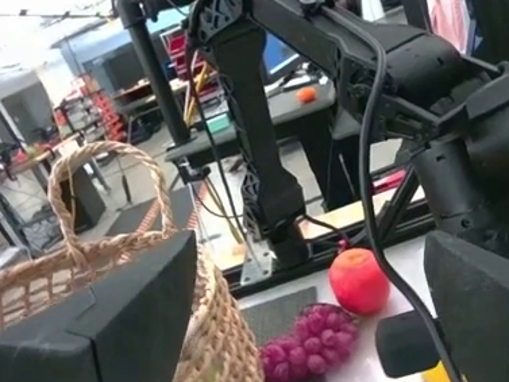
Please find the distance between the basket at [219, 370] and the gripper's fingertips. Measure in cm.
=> 24.4 centimeters
